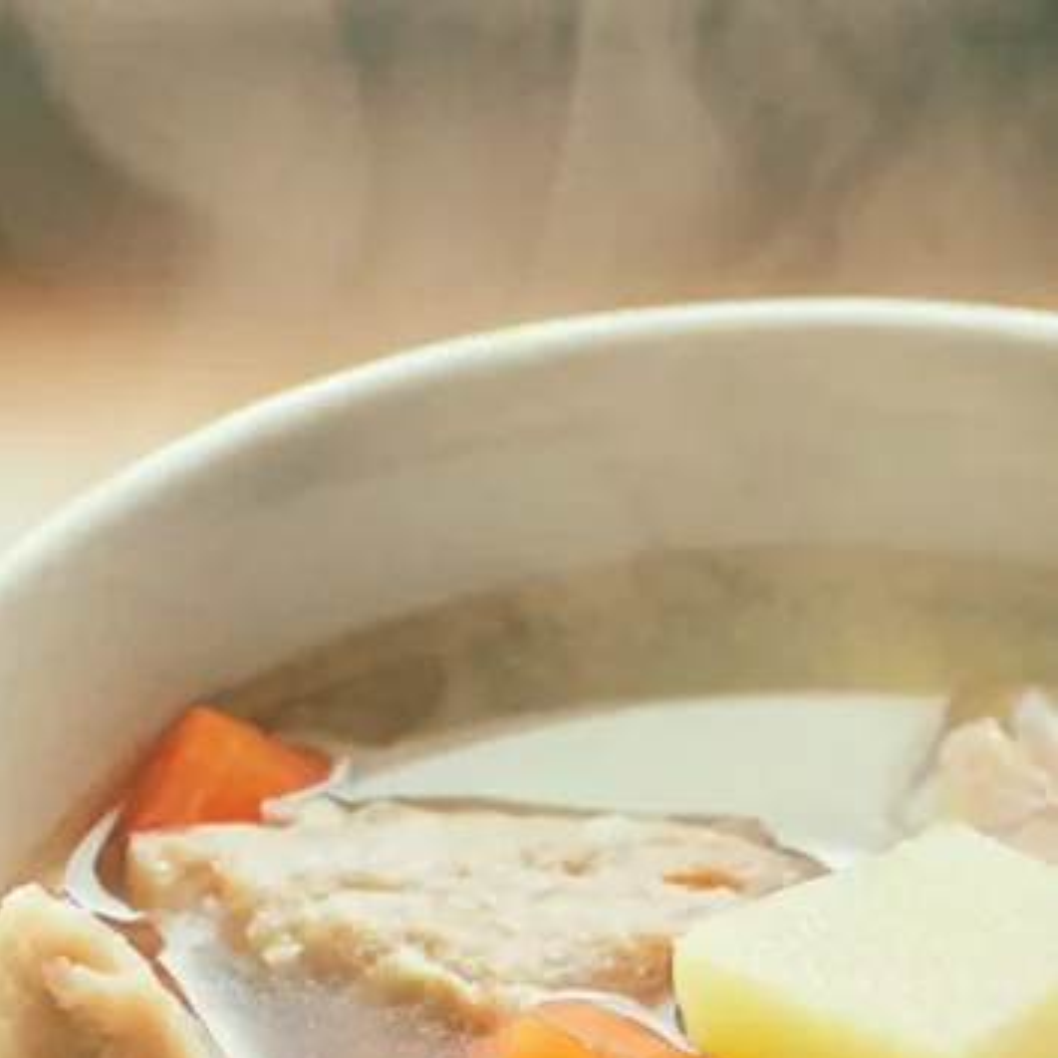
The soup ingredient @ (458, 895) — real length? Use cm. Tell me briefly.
It's 4.6cm long.

